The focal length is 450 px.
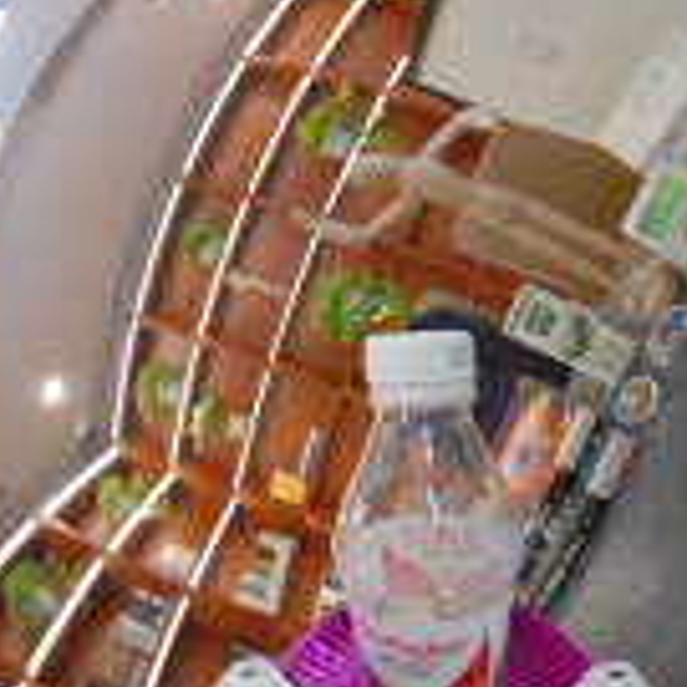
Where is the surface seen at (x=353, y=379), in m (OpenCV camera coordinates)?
(0.055, 0.196, 2.505)

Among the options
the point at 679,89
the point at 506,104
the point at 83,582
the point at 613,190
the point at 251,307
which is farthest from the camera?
the point at 251,307

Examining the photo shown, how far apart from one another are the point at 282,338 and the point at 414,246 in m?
0.879

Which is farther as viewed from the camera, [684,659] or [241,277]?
[241,277]

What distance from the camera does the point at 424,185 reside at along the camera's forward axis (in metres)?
0.371

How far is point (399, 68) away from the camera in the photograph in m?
2.175

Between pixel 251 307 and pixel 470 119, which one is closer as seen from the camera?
pixel 470 119

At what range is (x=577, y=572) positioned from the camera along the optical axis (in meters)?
0.335

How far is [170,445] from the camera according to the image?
8.338 feet

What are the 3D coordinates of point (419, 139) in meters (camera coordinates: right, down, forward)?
(0.376, -1.179, 2.333)

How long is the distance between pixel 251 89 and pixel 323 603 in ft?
9.707

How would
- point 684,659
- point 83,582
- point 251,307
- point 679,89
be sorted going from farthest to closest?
point 251,307
point 83,582
point 679,89
point 684,659

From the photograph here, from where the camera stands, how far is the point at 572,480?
14.42 inches

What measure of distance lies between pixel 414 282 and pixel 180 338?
1.410m

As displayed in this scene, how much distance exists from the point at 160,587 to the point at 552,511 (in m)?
1.888

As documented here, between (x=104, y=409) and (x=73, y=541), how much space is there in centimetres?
104.9

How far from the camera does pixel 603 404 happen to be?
0.409m

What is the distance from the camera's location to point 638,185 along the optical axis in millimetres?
834

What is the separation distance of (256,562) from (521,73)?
8.033 ft

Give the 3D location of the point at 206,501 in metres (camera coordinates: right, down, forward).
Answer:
(-0.921, 0.963, 2.653)

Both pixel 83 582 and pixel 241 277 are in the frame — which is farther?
pixel 241 277

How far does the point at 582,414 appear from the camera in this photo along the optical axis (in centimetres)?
36.5

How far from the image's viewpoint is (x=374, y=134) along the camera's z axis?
2.150 metres
